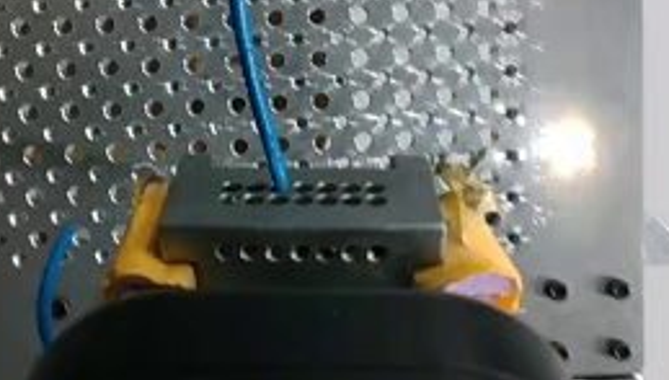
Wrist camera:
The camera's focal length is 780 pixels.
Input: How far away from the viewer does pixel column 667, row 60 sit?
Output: About 39 centimetres.
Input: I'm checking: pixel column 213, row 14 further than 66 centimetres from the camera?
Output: Nope.
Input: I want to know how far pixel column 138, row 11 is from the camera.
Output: About 37 centimetres.
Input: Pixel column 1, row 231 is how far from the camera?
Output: About 38 centimetres.
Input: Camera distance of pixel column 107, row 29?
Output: About 37 centimetres.
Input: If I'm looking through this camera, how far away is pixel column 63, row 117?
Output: About 37 centimetres.
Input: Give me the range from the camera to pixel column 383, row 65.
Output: About 37 centimetres.
